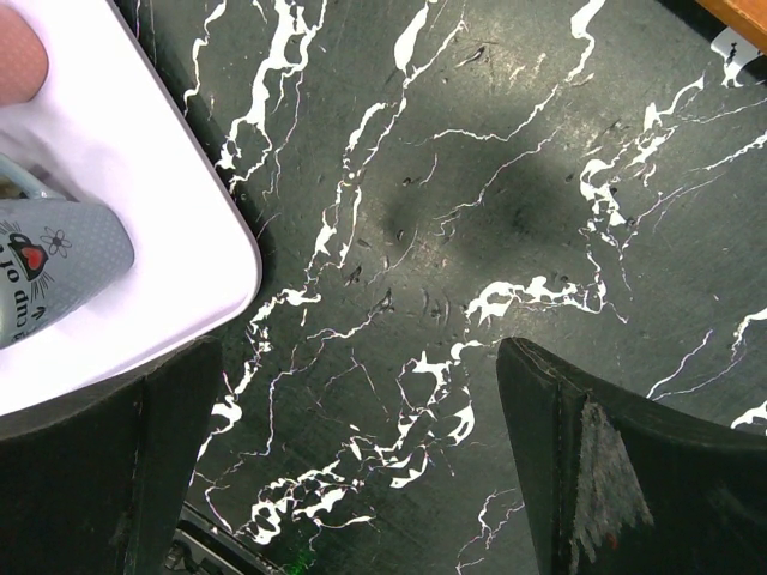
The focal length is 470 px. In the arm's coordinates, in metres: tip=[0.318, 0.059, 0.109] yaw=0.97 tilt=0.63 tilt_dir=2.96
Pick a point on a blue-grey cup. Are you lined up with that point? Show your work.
Blue-grey cup: pixel (65, 248)
Spot straight below the gripper: (417, 268)
Offset right in the picture: about -0.162 m
Offset up in the picture: about 0.012 m
Picture right, in the arm's axes = (cos(yaw), sin(yaw)) = (cos(0.97), sin(0.97)) = (0.565, 0.825)
Picture up, in the arm's axes = (-sin(yaw), cos(yaw)) = (-0.825, 0.565)
Move = offset right * picture right + offset up * picture up = -0.162 * (0.565, 0.825) + 0.012 * (-0.825, 0.565) = (-0.101, -0.127) m
New position = tip + move = (0.318, 0.059) + (-0.101, -0.127) = (0.217, -0.068) m
Length of the move = sqrt((-0.101)^2 + (-0.127)^2) = 0.162 m
Lined up (within 0.02 m)? 0.162 >= 0.02, so no
